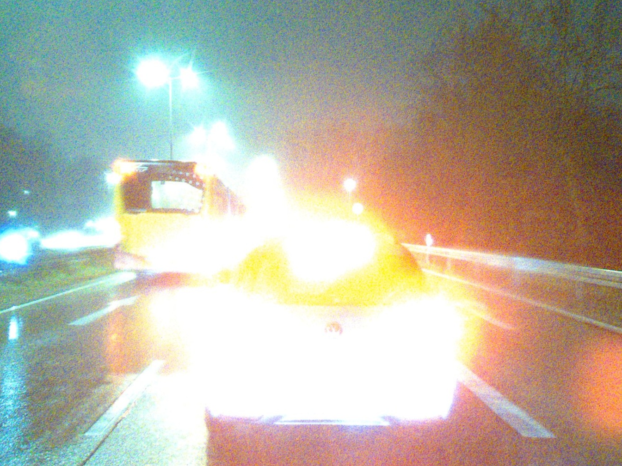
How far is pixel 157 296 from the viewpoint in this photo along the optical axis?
18612mm

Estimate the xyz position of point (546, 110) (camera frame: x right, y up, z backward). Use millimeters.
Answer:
(7704, 3816, -24461)

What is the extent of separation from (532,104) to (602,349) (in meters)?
17.0

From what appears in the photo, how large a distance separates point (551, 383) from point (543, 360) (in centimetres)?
139

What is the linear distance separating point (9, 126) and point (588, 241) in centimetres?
2008

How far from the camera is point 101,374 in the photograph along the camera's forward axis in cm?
774

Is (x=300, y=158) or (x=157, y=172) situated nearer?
(x=300, y=158)

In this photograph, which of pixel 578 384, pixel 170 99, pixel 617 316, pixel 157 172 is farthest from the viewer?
pixel 170 99

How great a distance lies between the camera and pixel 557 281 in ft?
63.0

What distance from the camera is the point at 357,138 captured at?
476cm

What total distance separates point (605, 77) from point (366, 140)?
77.3 ft

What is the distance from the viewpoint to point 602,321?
1264cm

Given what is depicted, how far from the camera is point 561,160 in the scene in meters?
25.3

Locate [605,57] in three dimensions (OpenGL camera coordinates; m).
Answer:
(10.20, 5.82, -25.89)

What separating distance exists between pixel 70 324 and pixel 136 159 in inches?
301

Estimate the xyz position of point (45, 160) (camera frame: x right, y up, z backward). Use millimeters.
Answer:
(-5835, 1530, -16356)

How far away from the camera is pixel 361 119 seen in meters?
4.70

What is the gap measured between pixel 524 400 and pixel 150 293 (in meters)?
13.1

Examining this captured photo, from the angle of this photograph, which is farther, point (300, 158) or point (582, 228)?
point (582, 228)

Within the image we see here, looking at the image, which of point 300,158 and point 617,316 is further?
point 617,316

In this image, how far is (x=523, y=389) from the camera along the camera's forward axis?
7.21m

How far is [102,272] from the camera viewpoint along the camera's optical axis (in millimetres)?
23189

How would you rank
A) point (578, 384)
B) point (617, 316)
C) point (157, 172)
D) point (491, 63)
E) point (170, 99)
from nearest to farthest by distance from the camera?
point (578, 384) < point (617, 316) < point (157, 172) < point (491, 63) < point (170, 99)
